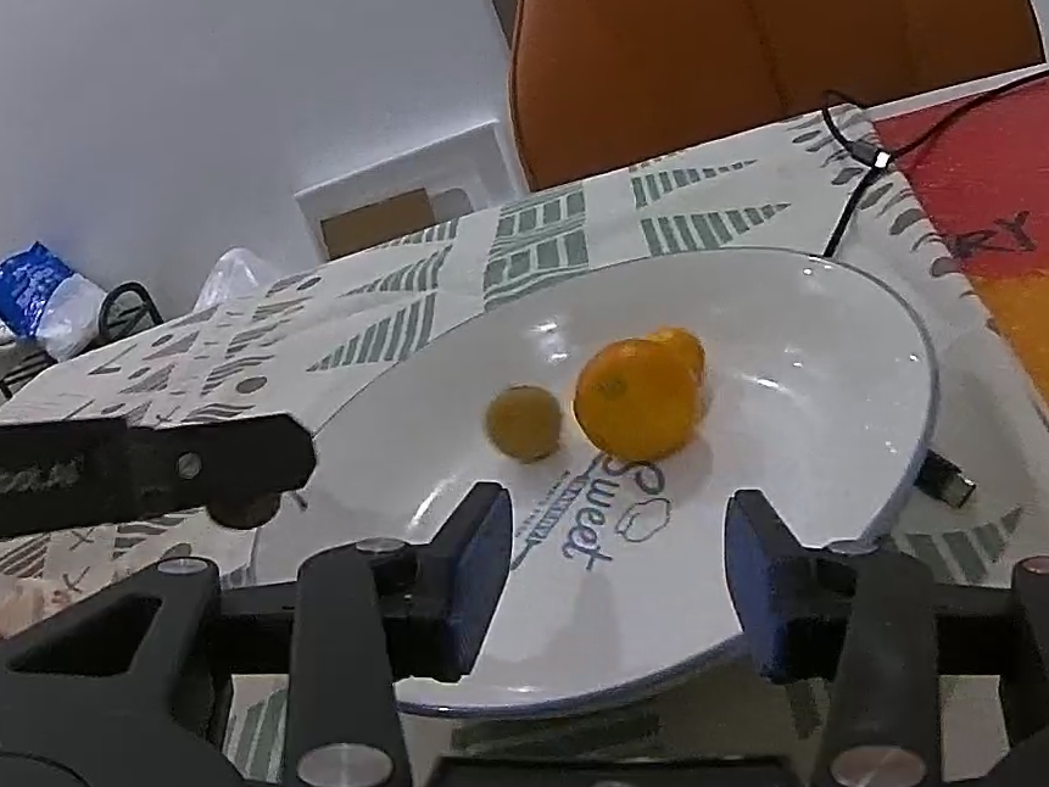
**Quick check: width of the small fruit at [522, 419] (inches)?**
1.0in

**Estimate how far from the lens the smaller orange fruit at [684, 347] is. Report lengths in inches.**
11.8in

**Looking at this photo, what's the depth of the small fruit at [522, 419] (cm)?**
30.1cm

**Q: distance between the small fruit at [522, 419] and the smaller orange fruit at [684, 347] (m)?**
0.059m

